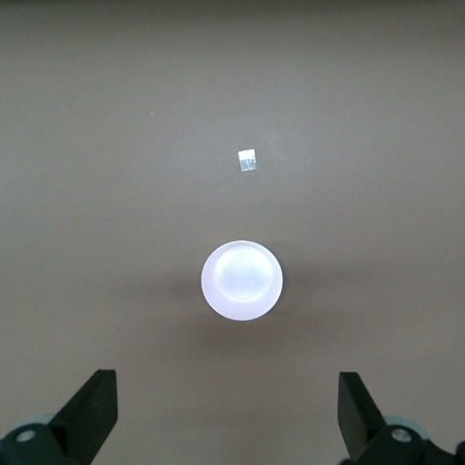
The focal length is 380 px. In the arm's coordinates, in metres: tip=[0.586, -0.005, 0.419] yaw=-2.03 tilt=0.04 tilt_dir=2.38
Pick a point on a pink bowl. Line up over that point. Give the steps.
Pink bowl: at (242, 281)
Going straight down, the gripper lands at: (249, 244)
Error right in the image ~ -0.012 m
Error up in the image ~ -0.061 m
Image right, in the arm's axes = (cos(yaw), sin(yaw)) = (cos(-2.03), sin(-2.03)) = (-0.443, -0.896)
Image up, in the arm's axes = (-sin(yaw), cos(yaw)) = (0.896, -0.443)
Move = error right * image right + error up * image up = -0.012 * (-0.443, -0.896) + (-0.061) * (0.896, -0.443) = (-0.049, 0.038) m
Target = tip + move = (0.586, -0.005) + (-0.049, 0.038) = (0.537, 0.033) m
Length of the move = sqrt((-0.049)**2 + 0.038**2) = 0.062 m
Lined up already (within 0.02 m)? 0.062 >= 0.02, so no
